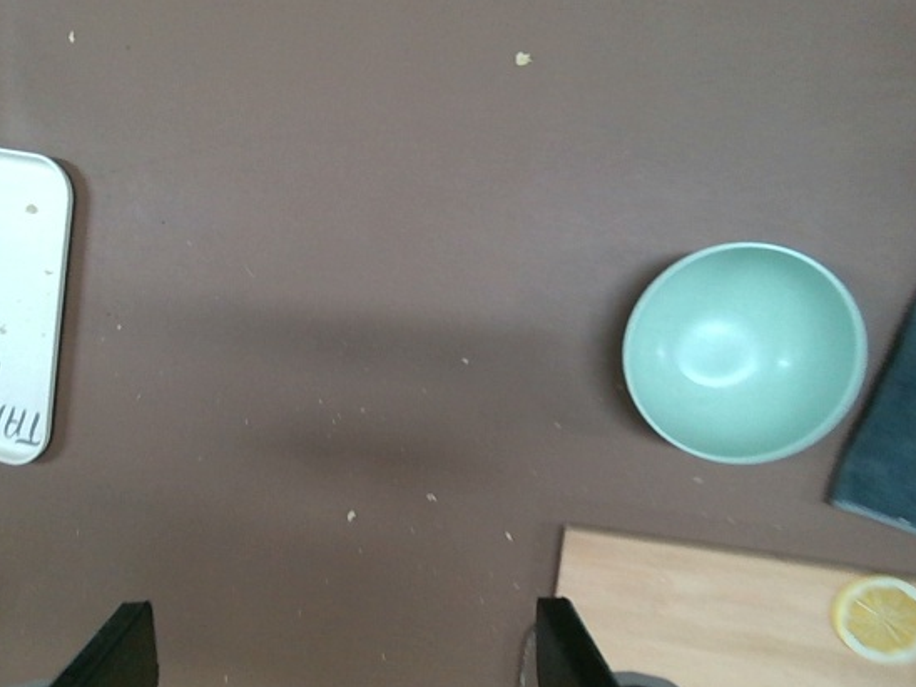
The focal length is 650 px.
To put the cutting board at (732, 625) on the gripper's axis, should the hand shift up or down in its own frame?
down
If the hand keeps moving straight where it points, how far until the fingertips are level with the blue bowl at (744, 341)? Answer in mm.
~260 mm
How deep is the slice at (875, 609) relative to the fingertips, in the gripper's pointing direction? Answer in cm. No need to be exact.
~24 cm
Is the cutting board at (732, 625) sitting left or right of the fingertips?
right
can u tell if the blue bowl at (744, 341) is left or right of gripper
right
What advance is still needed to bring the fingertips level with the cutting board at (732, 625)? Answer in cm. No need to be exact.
~26 cm
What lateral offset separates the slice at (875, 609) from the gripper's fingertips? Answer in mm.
332 mm to the right
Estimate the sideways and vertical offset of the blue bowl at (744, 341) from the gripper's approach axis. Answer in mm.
244 mm to the right, 50 mm up
